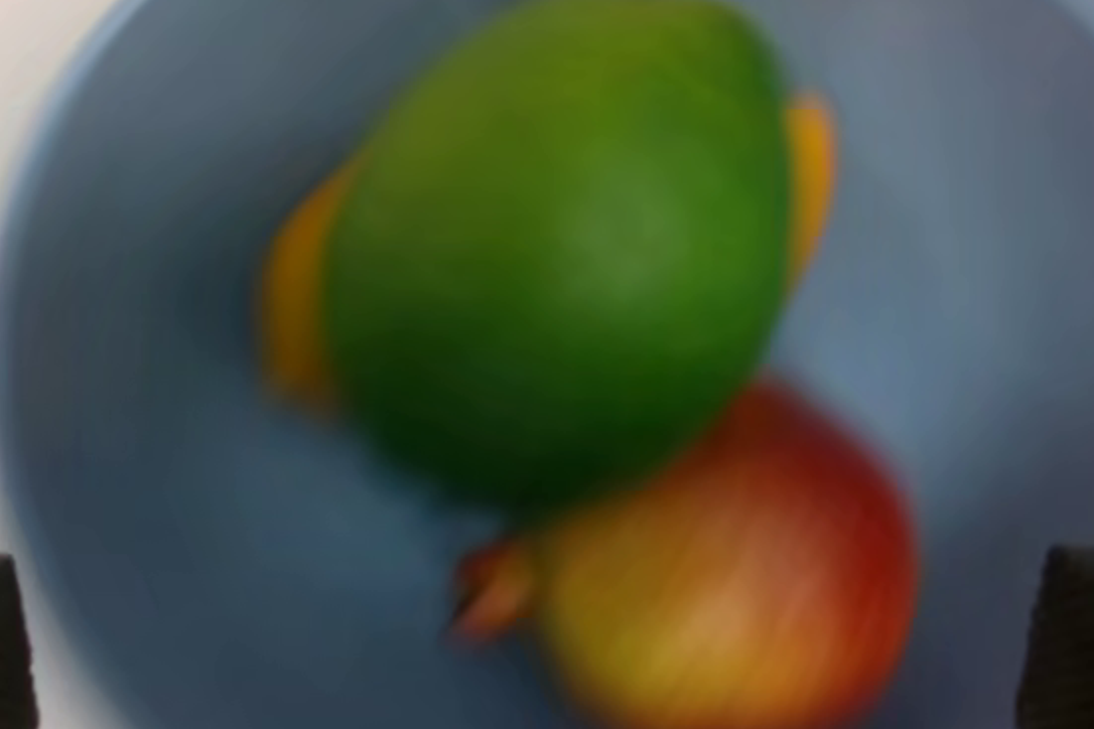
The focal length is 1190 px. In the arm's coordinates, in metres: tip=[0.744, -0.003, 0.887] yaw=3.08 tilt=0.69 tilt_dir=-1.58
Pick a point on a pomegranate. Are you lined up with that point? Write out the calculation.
Pomegranate: pixel (755, 590)
Spot straight below the gripper: (561, 679)
Gap right in the image ≈ 0.033 m
Gap up in the image ≈ 0.013 m
Image right, in the arm's axes = (cos(yaw), sin(yaw)) = (cos(3.08), sin(3.08)) = (-0.998, 0.062)
Image up, in the arm's axes = (-sin(yaw), cos(yaw)) = (-0.062, -0.998)
Move = gap right × image right + gap up × image up = 0.033 × (-0.998, 0.062) + 0.013 × (-0.062, -0.998) = (-0.034, -0.011) m
Target = tip + move = (0.744, -0.003) + (-0.034, -0.011) = (0.710, -0.014) m
Length of the move = √((-0.034)² + (-0.011)²) = 0.036 m
Lined up (within 0.02 m)? 0.036 ≥ 0.02, so no
